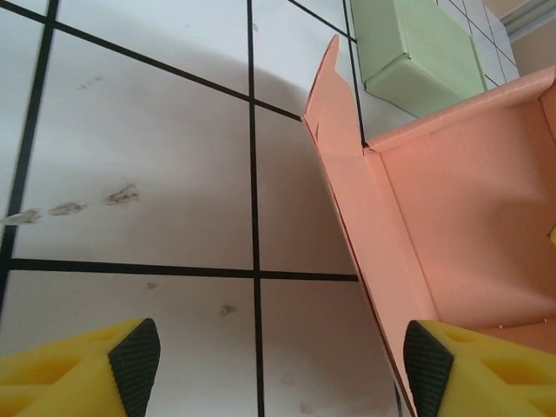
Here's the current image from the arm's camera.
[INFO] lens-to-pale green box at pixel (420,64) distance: 26 centimeters
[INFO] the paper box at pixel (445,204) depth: 22 centimeters
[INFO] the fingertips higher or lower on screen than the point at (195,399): higher
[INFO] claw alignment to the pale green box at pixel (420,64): right: 11 centimeters, up: 6 centimeters
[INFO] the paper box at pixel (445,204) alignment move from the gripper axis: right: 11 centimeters, down: 2 centimeters
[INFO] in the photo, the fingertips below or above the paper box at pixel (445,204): below
